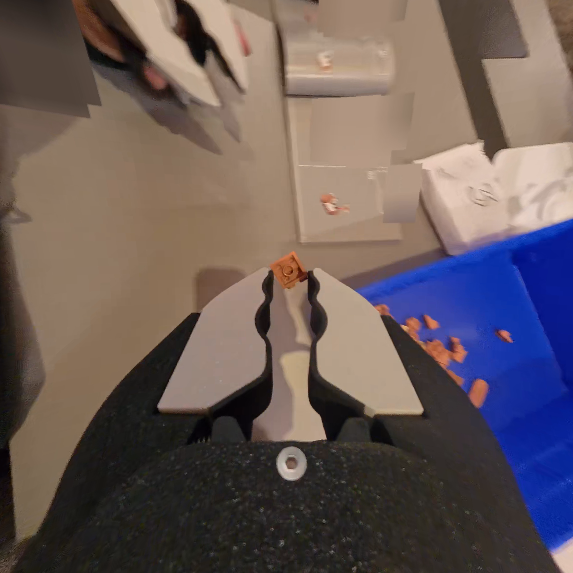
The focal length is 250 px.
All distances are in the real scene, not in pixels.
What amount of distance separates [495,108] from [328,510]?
508 millimetres

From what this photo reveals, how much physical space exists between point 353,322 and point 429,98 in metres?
0.40

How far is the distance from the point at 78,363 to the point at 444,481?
0.985 feet

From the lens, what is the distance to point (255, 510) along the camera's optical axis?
4.3 cm

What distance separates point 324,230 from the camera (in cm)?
29.0

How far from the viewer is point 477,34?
36.4 centimetres

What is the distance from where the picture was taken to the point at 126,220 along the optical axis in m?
0.27

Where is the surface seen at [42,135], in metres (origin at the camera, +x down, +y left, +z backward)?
(-0.156, 0.252, -0.267)

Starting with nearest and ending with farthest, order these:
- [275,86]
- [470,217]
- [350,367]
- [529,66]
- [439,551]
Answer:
1. [439,551]
2. [350,367]
3. [470,217]
4. [275,86]
5. [529,66]

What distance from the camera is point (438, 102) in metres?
0.34

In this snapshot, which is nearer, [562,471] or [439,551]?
[439,551]

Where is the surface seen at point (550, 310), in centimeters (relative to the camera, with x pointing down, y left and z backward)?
(2.8, -31.4, -29.4)

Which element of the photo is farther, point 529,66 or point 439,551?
point 529,66

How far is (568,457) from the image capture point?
0.22 meters

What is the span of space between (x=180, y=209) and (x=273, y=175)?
0.11 metres

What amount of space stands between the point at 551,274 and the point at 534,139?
0.21 metres

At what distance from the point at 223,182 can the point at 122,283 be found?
0.15m

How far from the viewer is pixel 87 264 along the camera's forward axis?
0.26 m

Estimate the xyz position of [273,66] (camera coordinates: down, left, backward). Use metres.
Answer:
(-0.272, 0.015, -0.315)

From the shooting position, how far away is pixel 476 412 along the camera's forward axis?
6.2cm

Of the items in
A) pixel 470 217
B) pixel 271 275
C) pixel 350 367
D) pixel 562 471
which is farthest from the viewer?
pixel 470 217

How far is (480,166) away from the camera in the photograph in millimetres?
311
